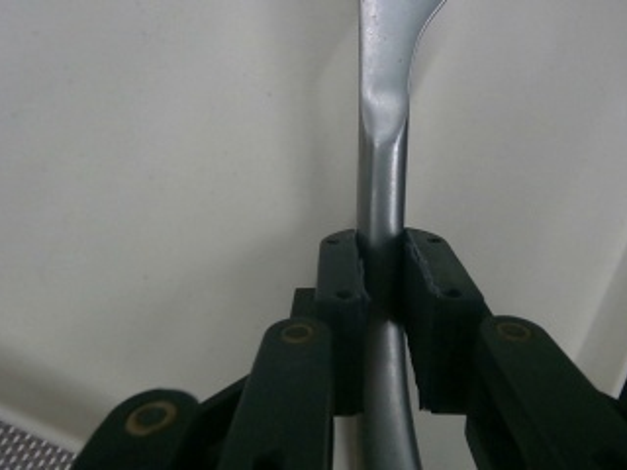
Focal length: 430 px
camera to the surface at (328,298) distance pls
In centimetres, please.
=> 7.4 cm or so.
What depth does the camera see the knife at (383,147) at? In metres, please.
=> About 0.094 m.
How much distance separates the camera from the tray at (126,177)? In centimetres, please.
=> It's about 11.1 cm away.
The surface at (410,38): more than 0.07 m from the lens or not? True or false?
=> true
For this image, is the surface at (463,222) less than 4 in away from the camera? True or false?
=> false
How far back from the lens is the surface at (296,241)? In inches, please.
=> 4.7 in or so.
